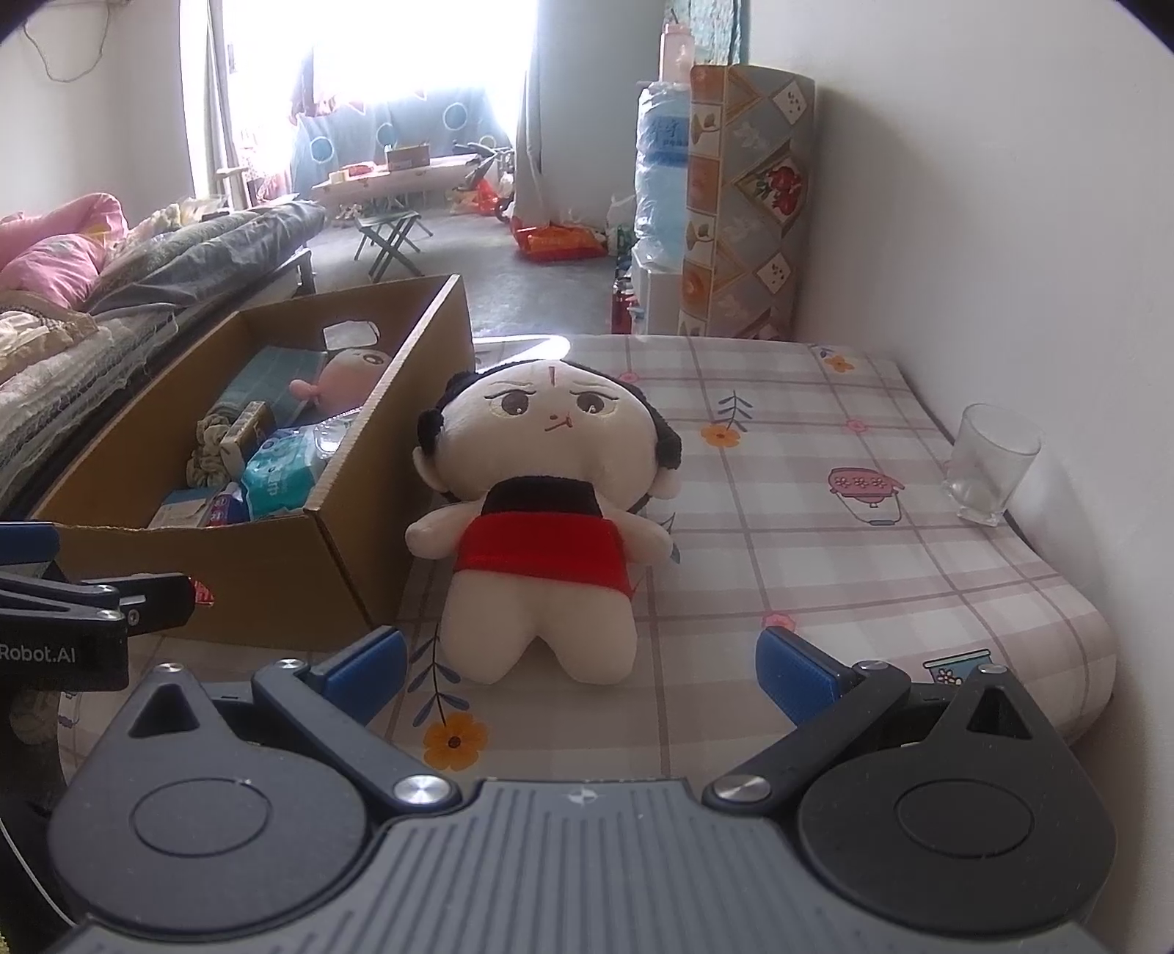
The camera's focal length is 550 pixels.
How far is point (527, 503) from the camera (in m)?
0.287
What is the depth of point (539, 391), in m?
0.320
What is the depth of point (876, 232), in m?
0.591
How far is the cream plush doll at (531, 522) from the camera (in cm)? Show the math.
True size: about 12.9 cm
Edges: (431, 512), (669, 536)
Size in pixels = sqrt((669 - 431)^2 + (536 - 512)^2) = 239 px
Depth = focal length * true size / size in pixels = 550 * 12.9 / 239 = 29.7 cm
